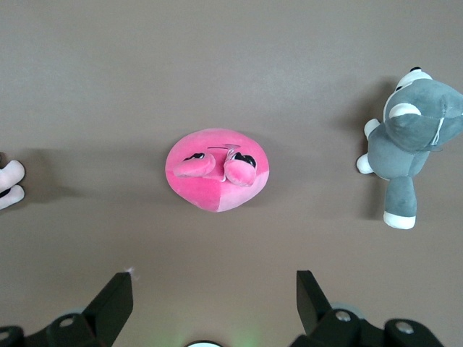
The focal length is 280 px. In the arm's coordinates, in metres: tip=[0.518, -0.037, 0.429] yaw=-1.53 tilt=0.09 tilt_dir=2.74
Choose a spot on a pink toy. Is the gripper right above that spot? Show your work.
Pink toy: pixel (215, 166)
Spot straight below the gripper: (231, 181)
Error right in the picture ≈ -0.023 m
Error up in the picture ≈ 0.019 m
Picture right, in the arm's axes = (cos(yaw), sin(yaw)) = (cos(-1.53), sin(-1.53)) = (0.041, -0.999)
Picture up, in the arm's axes = (-sin(yaw), cos(yaw)) = (0.999, 0.041)
Move = error right × picture right + error up × picture up = -0.023 × (0.041, -0.999) + 0.019 × (0.999, 0.041) = (0.018, 0.024) m
Goal = tip + move = (0.518, -0.037) + (0.018, 0.024) = (0.536, -0.013) m
Length of the move = √(0.018² + 0.024²) = 0.030 m
Lined up (within 0.02 m)? 0.030 ≥ 0.02, so no
